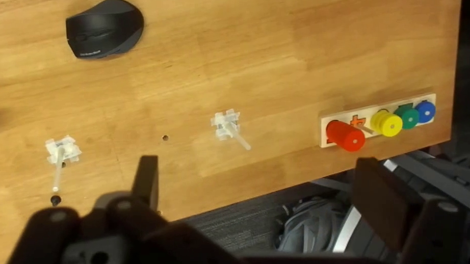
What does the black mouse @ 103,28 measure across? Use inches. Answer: 2.5 in
